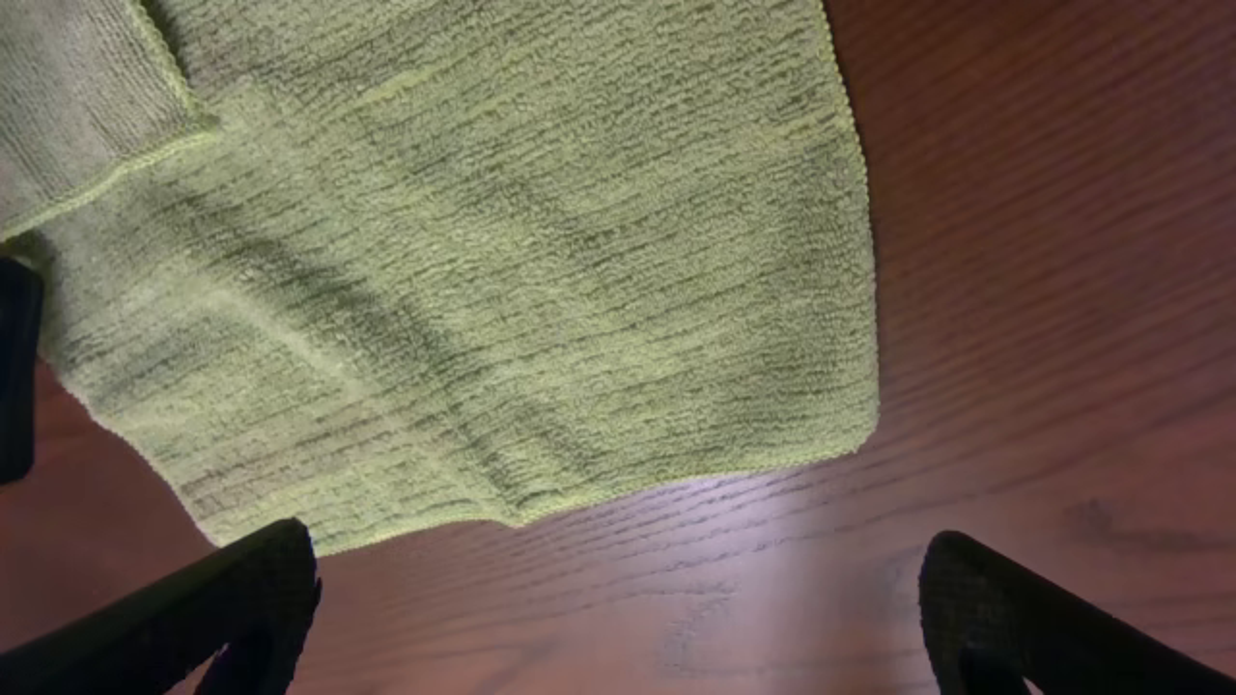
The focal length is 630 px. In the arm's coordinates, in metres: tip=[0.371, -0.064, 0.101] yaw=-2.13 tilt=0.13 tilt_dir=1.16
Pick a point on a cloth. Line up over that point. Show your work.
Cloth: pixel (452, 259)
Going straight down, the gripper lands at: (660, 304)
Gap right in the image ≈ -0.067 m
Gap up in the image ≈ 0.010 m
Image right, in the arm's axes = (cos(yaw), sin(yaw)) = (cos(-2.13), sin(-2.13)) = (-0.531, -0.848)
Image up, in the arm's axes = (-sin(yaw), cos(yaw)) = (0.848, -0.531)
Move = gap right * image right + gap up * image up = -0.067 * (-0.531, -0.848) + 0.010 * (0.848, -0.531) = (0.044, 0.052) m
Goal = tip + move = (0.371, -0.064) + (0.044, 0.052) = (0.415, -0.012) m
Distance to move = sqrt(0.044^2 + 0.052^2) = 0.068 m
Lined up to begin with (within 0.02 m)? 0.068 >= 0.02, so no
